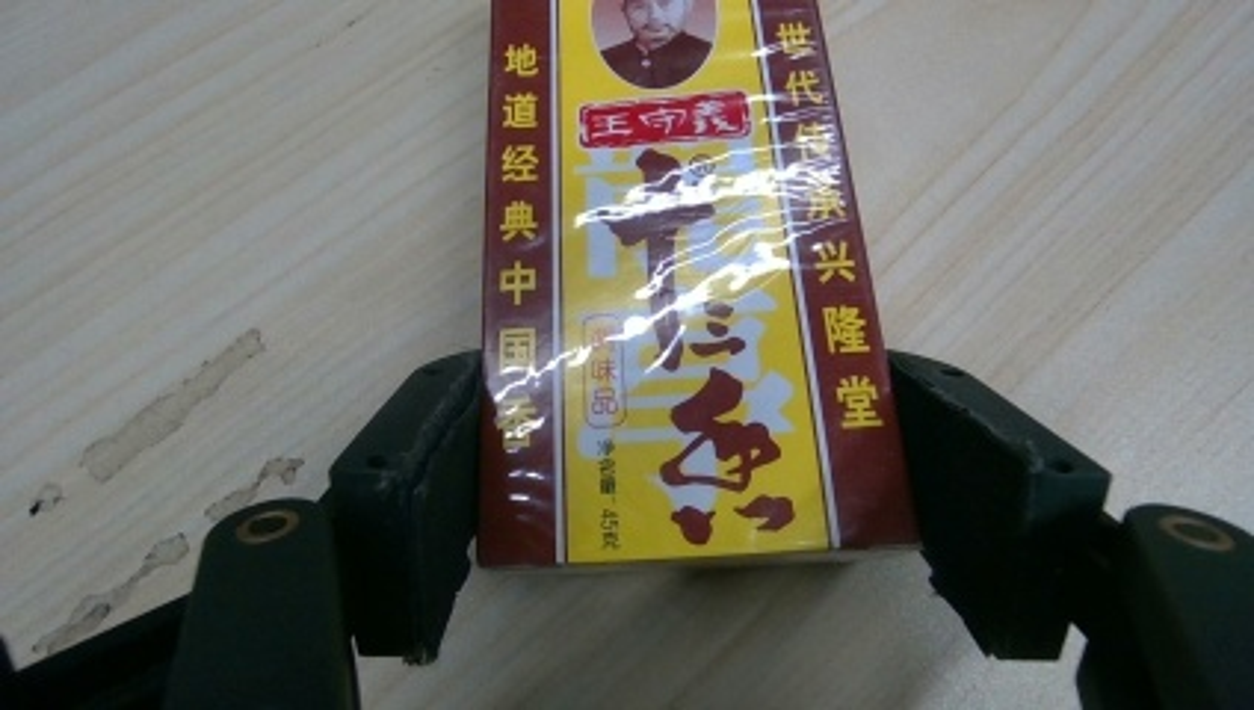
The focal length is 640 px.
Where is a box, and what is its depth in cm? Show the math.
Position in the image: (693, 442)
Opposite edges: (486, 284), (870, 284)
Apparent size = 870 - 486 = 384 px
Real size ≈ 5.2 cm
Distance = focal length × real size / apparent size = 640 × 5.2 / 384 = 8.7 cm
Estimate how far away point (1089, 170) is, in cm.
12.7
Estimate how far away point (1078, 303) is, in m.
0.119
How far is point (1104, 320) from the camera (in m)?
0.117
